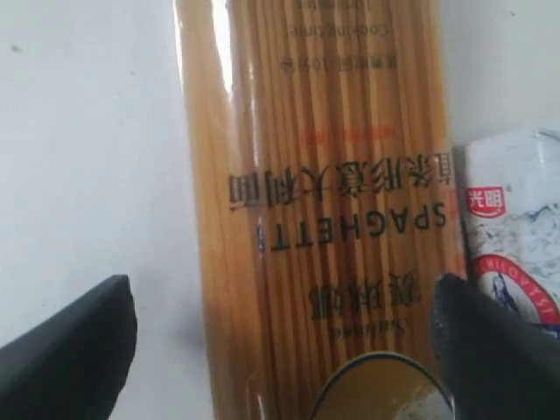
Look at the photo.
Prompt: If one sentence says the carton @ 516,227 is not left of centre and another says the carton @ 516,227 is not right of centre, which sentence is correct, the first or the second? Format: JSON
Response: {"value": "the first"}

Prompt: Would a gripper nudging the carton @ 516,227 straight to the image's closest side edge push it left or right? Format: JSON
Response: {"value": "right"}

